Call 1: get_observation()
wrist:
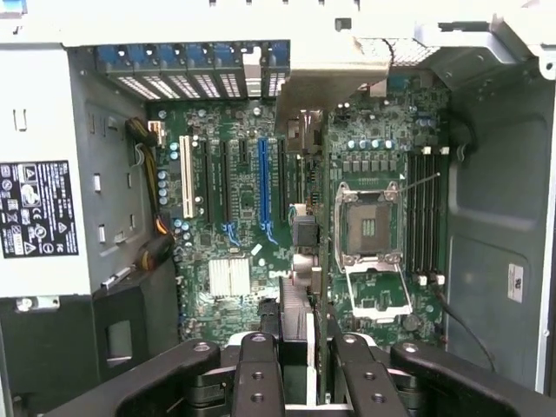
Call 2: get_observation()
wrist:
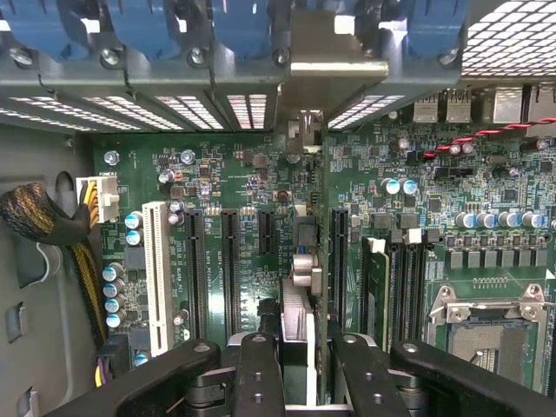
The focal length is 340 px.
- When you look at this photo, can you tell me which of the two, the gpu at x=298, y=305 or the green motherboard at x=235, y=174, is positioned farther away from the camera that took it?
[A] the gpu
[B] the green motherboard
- [B]
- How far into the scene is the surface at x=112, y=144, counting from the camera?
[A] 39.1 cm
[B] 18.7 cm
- [B]
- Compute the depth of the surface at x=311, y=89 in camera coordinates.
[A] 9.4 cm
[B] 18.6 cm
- [A]
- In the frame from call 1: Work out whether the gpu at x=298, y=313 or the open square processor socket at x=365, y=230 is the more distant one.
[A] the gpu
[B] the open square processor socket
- [B]
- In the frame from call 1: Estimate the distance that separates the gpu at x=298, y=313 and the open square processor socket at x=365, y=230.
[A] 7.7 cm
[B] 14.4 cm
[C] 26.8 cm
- [C]
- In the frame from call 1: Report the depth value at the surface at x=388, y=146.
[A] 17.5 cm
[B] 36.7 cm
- [B]
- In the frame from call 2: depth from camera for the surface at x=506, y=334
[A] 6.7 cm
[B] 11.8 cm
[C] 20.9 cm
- [C]
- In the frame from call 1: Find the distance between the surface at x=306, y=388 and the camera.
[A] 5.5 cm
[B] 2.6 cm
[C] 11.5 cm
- [C]
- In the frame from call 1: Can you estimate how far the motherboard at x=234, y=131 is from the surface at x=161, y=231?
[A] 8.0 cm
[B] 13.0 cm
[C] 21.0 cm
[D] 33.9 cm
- [B]
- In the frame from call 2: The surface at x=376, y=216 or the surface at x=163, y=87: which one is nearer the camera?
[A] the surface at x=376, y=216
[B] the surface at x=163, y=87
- [B]
